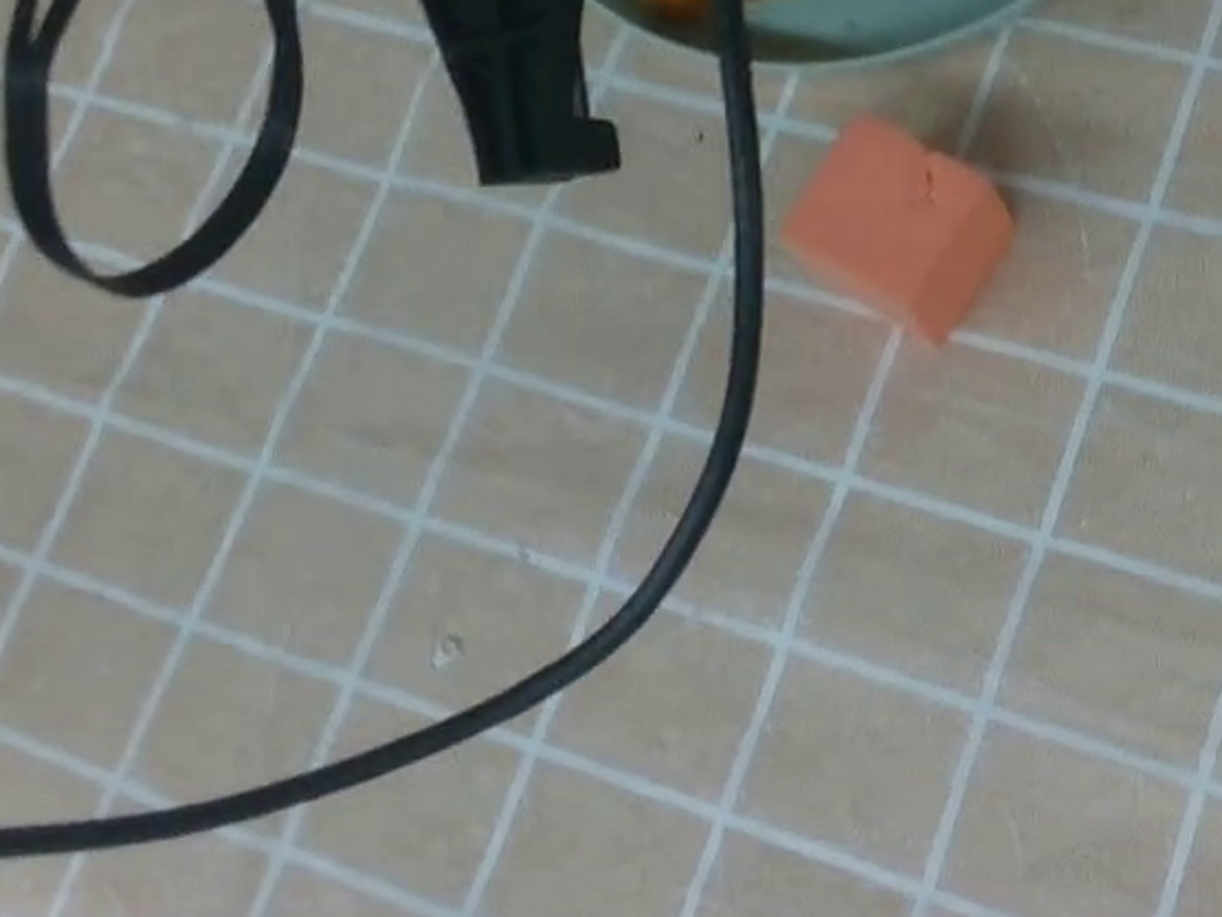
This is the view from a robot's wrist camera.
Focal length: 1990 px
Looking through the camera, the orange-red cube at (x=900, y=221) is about 43.4 cm away.
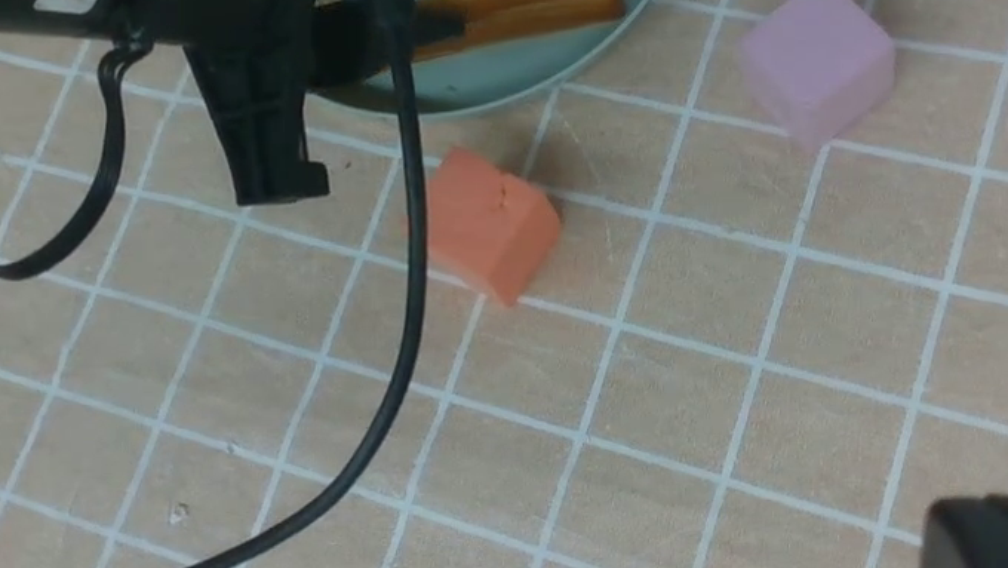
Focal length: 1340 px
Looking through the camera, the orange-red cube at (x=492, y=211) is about 43.3 cm away.
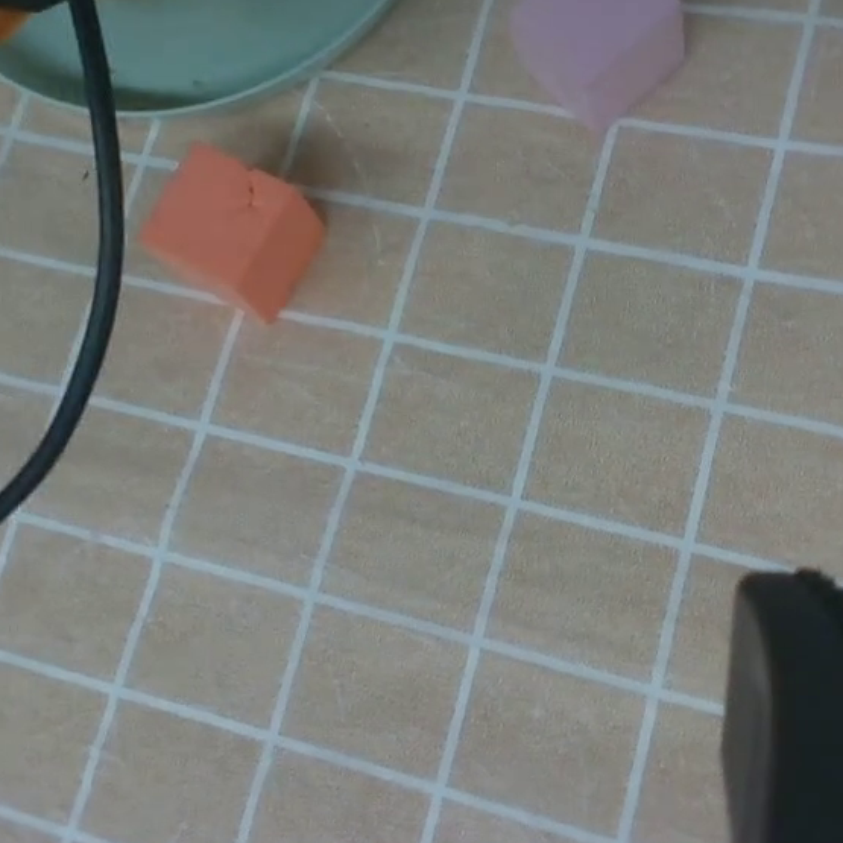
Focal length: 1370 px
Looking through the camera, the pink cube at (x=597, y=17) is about 38.3 cm away.
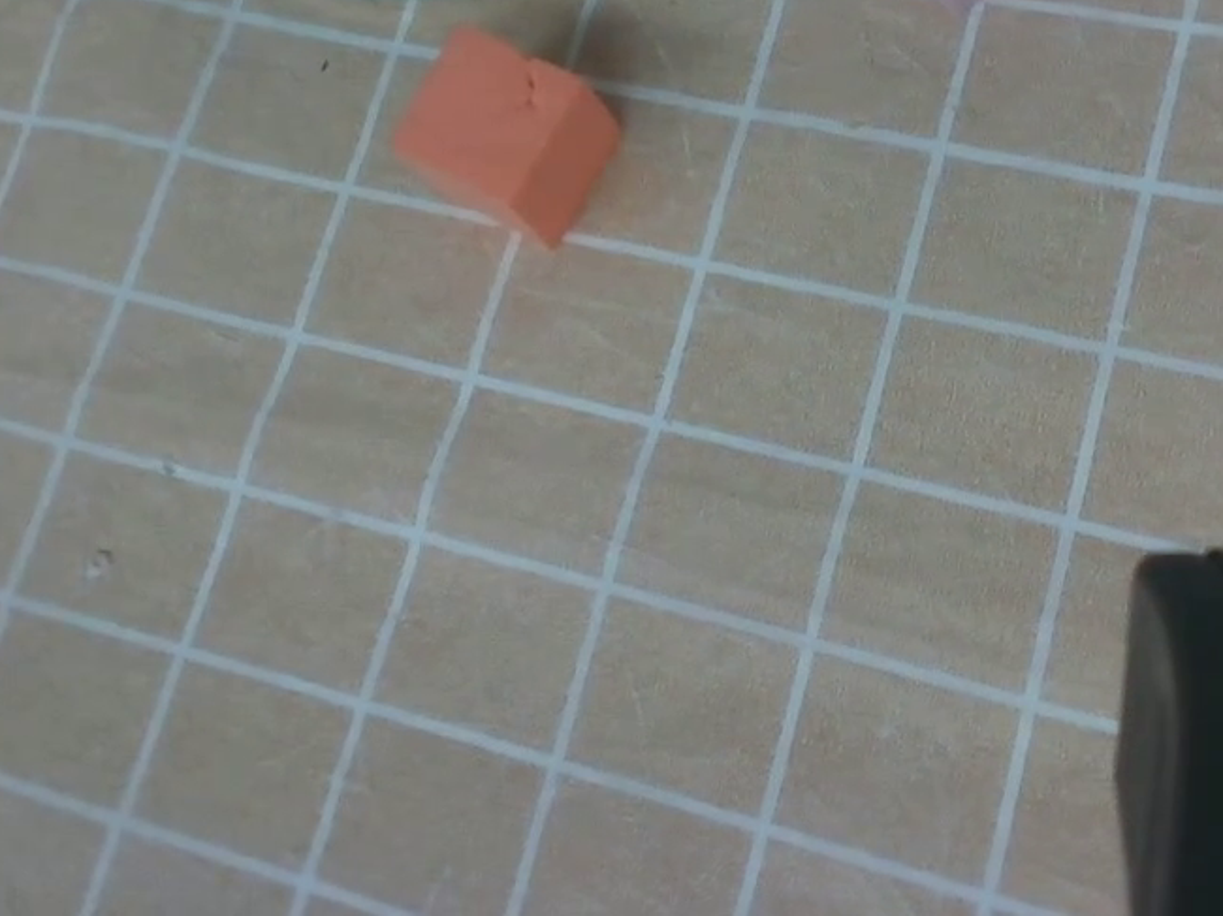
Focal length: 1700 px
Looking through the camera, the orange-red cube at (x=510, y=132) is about 38.9 cm away.
